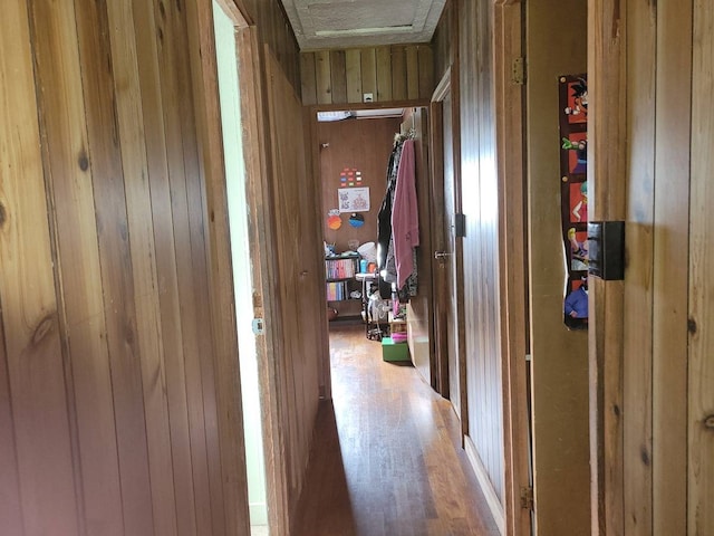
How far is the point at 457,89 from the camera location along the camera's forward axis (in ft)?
8.79

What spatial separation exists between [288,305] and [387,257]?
1.77 m

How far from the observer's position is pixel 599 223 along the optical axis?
1.00m

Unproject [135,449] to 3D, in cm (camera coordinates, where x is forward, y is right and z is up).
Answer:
(81, -36, -29)

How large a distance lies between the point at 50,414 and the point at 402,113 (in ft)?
17.9

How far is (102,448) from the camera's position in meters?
0.71

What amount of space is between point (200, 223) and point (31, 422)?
68 centimetres

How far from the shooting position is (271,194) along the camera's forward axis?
2068 mm

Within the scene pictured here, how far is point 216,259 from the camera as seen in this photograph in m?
1.32

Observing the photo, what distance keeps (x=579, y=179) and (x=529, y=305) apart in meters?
0.47

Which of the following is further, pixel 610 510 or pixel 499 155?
pixel 499 155

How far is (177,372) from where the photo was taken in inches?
39.5

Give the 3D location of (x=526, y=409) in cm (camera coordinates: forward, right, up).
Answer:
(189, 63, -53)

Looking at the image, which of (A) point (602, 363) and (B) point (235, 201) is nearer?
(A) point (602, 363)

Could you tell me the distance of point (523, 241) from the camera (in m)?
1.82

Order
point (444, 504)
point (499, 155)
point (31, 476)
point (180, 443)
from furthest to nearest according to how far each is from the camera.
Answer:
point (444, 504), point (499, 155), point (180, 443), point (31, 476)

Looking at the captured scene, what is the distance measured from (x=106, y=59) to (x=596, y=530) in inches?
50.9

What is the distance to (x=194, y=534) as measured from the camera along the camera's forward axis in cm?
106

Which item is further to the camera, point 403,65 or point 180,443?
point 403,65

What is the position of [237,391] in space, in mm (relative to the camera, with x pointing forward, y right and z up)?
(1472, -350, -359)

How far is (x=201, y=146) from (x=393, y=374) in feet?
10.5

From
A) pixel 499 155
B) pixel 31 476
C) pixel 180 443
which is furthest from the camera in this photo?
pixel 499 155

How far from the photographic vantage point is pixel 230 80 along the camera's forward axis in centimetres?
194
